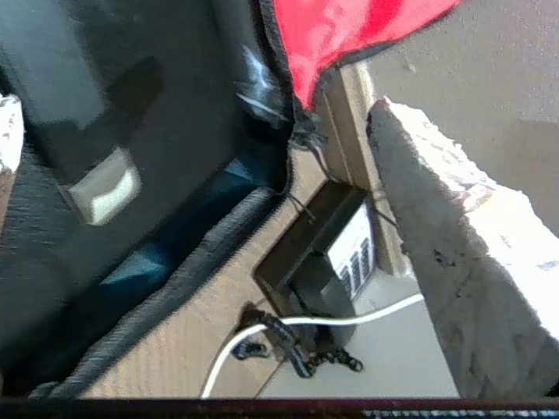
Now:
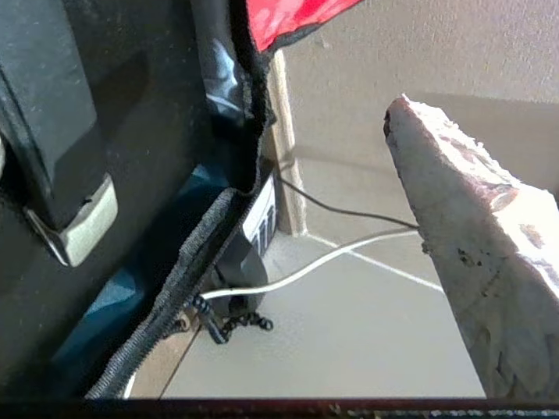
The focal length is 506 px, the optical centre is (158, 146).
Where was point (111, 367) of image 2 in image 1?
[121, 327]
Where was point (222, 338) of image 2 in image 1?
[306, 371]
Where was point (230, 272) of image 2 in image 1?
[311, 299]
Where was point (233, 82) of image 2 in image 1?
[263, 85]
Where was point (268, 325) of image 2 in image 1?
[357, 366]
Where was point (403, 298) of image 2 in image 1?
hidden
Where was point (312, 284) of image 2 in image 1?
[412, 330]
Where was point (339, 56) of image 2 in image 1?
[426, 79]
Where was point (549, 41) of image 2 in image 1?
out of view
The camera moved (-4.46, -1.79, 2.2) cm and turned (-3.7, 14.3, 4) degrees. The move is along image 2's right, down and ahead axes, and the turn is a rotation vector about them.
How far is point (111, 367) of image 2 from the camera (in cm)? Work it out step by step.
Match in image 1: (121, 327)
Lens distortion: small
Corrected for the turn = (121, 327) rotated by (3.7, -14.3, -4) degrees = (3, 305)
Disparity in x = 3 - 111 = -108 px
Pixels from centre = 3 - 158 = -155 px
Depth = (focal length * move right - pixels from centre * move ahead) / disparity = (506 * (-4.46) - (-155) * 2.2) / (-108) = (-2256.76 - (-341)) / (-108) = -1915.76 / (-108) = 17.7 cm
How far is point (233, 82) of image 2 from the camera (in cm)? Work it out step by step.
Match in image 1: (263, 85)
Lens distortion: small
Corrected for the turn = (263, 85) rotated by (3.7, -14.3, -4) degrees = (130, 50)
Disparity in x = 130 - 233 = -103 px
Pixels from centre = 130 - 158 = -28 px
Depth = (focal length * move right - pixels from centre * move ahead) / disparity = (506 * (-4.46) - (-28) * 2.2) / (-103) = (-2256.76 - (-61.6)) / (-103) = -2195.16 / (-103) = 21.3 cm
